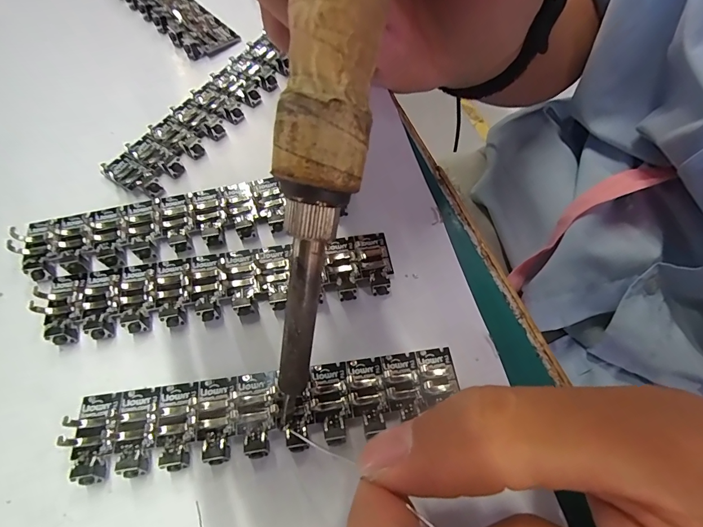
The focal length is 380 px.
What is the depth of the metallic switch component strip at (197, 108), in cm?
14.8
